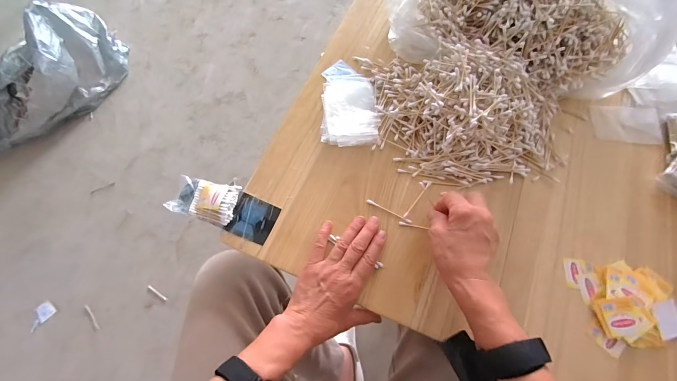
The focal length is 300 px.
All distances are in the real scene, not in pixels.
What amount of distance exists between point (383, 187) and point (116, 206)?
37.58 inches

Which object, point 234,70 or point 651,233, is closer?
point 651,233

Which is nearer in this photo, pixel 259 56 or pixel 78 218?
pixel 78 218

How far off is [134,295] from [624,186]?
1.18 metres

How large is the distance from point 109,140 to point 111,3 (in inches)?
28.62

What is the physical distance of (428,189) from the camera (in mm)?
453

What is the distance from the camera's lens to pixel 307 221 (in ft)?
1.45

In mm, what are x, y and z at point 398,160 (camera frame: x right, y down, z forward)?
(94, -47, 468)

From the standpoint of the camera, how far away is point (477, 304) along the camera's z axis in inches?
11.71

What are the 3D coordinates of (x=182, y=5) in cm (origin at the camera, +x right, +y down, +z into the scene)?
(-67.8, -80.0, 129.9)

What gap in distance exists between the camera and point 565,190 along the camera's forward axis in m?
0.45

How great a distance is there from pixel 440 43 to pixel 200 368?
588 millimetres

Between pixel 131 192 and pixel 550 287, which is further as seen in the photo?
pixel 131 192

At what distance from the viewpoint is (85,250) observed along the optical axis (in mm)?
983

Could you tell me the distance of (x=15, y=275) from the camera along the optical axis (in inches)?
36.57

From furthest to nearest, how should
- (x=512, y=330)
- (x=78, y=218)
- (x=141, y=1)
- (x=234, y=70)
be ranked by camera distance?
1. (x=141, y=1)
2. (x=234, y=70)
3. (x=78, y=218)
4. (x=512, y=330)

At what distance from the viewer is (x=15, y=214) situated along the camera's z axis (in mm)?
952

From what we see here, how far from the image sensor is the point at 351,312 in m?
0.39

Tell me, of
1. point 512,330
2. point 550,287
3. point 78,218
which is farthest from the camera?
point 78,218

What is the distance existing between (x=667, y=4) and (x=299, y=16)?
3.807ft

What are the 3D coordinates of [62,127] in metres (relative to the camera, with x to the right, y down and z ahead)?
(-0.987, -0.226, 1.071)

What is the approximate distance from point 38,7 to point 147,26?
35.4 cm

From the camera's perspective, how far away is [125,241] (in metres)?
0.96
